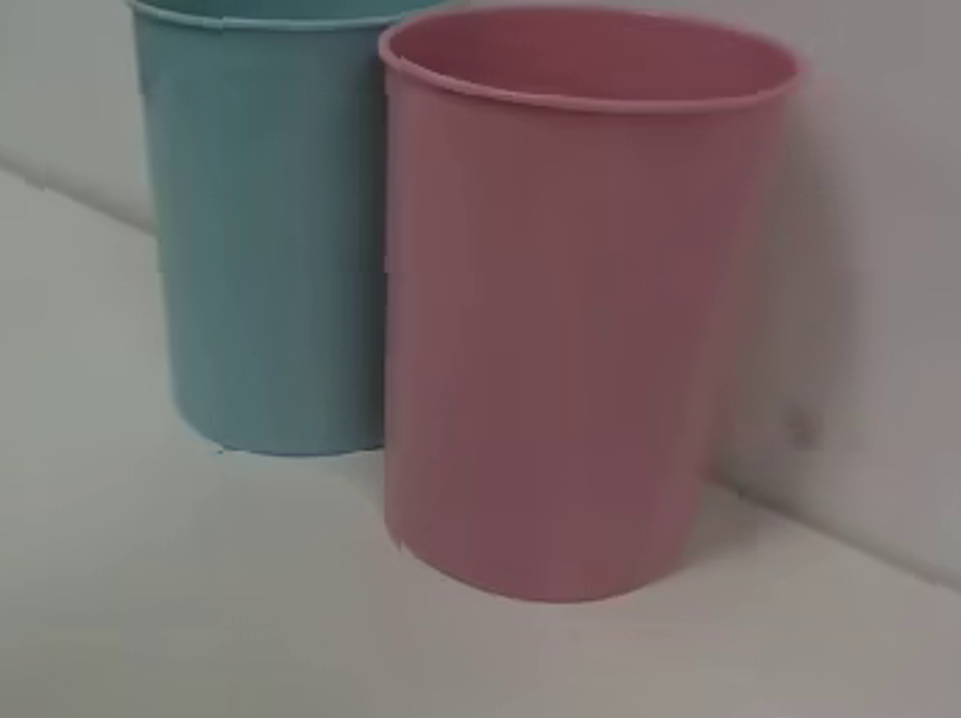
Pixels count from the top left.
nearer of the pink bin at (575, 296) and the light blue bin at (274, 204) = the pink bin
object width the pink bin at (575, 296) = 14.2 centimetres
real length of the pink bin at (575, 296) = 26.5 centimetres
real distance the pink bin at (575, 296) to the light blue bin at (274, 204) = 16.4 centimetres
